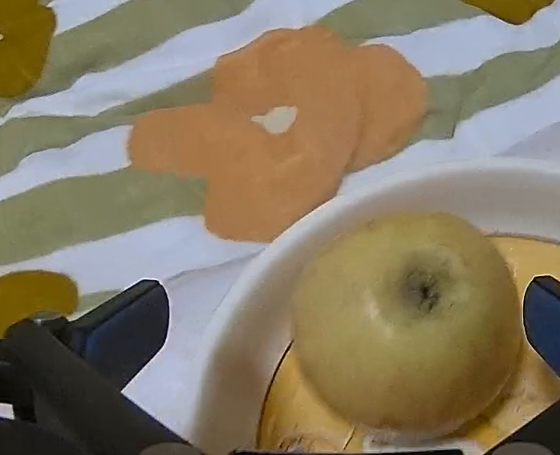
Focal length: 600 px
greater camera distance (the surface at x=148, y=211, the surface at x=51, y=120): surface at x=51, y=120
the surface at x=398, y=181 z distance from camera (inches): 8.8
the surface at x=221, y=118 distance from lens (inches): 22.8
distance from camera to the surface at x=175, y=108 (inches): 23.7
the surface at x=355, y=44 camera range (inches): 23.1
the surface at x=249, y=28 distance from lens (inches): 25.1
